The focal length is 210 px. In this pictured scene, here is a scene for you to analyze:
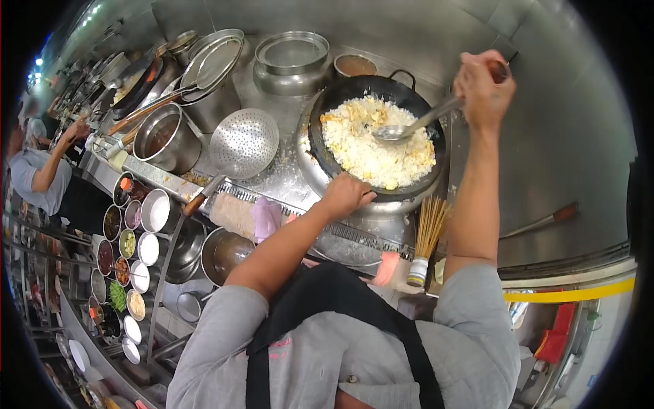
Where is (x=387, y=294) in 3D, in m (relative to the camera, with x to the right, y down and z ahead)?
(0.428, 0.567, 1.275)

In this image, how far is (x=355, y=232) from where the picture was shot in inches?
26.48

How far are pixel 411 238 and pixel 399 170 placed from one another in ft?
0.76

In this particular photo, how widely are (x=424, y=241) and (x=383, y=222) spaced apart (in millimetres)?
160

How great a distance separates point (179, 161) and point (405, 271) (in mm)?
871

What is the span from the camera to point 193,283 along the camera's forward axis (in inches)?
41.27

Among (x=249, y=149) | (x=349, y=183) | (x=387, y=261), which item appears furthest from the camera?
(x=249, y=149)

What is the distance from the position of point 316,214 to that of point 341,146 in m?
0.27

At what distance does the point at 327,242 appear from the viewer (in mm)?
595

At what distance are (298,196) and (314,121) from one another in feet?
0.81

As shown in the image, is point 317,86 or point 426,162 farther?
point 317,86

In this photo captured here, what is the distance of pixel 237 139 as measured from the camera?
687 mm

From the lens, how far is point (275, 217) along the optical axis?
22.92 inches

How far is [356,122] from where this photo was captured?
0.65m

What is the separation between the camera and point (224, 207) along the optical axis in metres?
0.60

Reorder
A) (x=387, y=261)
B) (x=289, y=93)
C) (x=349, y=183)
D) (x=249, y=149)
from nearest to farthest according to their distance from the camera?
1. (x=349, y=183)
2. (x=387, y=261)
3. (x=249, y=149)
4. (x=289, y=93)

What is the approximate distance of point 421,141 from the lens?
0.60 m

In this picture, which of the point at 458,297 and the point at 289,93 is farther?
the point at 289,93

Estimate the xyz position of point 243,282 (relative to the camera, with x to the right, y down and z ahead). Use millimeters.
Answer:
(-137, 125, 327)

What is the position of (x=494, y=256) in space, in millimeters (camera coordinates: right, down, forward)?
(286, 79, 257)

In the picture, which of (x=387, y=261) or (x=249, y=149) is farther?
(x=249, y=149)

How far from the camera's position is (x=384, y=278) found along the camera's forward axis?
0.58m

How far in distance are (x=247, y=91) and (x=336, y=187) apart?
68.9cm
